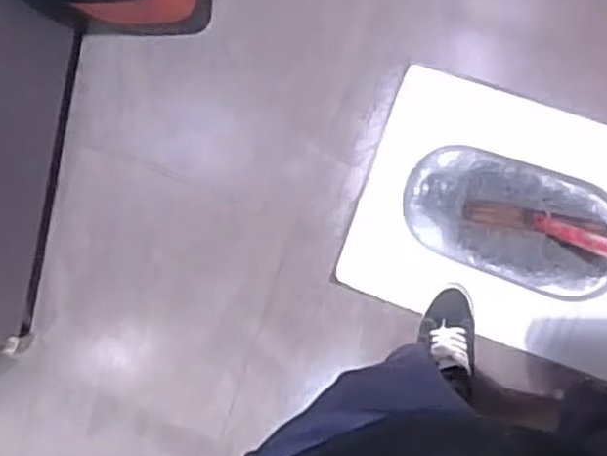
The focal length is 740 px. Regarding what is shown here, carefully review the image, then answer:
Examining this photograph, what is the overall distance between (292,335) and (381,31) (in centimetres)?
56.9

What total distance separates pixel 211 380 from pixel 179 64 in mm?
579

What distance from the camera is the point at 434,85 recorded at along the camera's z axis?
1.305 metres

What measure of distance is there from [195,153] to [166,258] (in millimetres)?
201

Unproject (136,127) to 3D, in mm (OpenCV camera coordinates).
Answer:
(-305, -188, 1396)

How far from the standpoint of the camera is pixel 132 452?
62.87 inches

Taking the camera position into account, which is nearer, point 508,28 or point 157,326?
point 508,28

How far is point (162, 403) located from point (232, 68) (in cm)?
62.2

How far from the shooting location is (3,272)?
1.366 metres

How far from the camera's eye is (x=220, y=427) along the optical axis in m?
1.393

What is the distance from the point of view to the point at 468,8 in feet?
4.166

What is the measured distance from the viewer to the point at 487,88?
4.293 feet

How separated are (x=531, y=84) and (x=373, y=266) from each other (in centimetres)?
43.0

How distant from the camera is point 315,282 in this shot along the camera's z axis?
1335 millimetres

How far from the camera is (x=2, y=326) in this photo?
1375mm

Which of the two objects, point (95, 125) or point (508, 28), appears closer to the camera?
point (508, 28)

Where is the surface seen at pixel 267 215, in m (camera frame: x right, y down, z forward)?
(-0.063, -0.025, 1.369)

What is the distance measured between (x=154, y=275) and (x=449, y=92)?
2.079 ft

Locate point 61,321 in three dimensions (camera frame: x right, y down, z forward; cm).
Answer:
(-43.8, 16.6, 143.4)

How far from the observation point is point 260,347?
136.5cm
